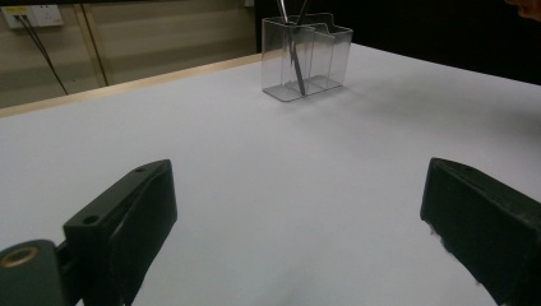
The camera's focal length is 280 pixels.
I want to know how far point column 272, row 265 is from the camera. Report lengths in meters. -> 0.18 m
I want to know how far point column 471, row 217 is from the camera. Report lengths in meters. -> 0.07 m
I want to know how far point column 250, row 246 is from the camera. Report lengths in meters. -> 0.19 m
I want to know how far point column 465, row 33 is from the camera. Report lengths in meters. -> 0.79 m
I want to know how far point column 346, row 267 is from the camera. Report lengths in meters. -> 0.18 m
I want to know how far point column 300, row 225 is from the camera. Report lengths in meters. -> 0.21 m
